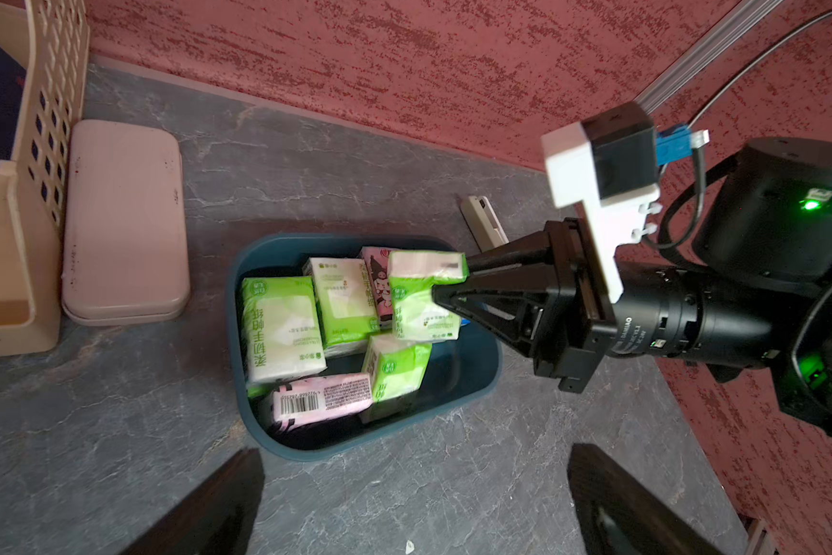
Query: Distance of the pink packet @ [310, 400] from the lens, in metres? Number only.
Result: 0.229
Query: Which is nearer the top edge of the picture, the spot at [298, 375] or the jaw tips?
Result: The spot at [298, 375].
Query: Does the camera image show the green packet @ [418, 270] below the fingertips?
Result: No.
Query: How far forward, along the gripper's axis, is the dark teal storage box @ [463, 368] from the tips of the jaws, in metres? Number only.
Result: 0.222
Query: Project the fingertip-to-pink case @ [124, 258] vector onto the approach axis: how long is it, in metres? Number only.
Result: 0.152
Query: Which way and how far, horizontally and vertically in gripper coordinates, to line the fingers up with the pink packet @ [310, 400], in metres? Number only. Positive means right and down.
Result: -0.075, 0.087
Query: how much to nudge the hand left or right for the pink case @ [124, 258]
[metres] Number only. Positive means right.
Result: -0.211
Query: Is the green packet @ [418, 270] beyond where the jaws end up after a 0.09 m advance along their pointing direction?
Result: Yes.
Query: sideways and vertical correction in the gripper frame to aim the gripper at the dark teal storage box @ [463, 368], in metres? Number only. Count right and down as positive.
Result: 0.053, 0.162
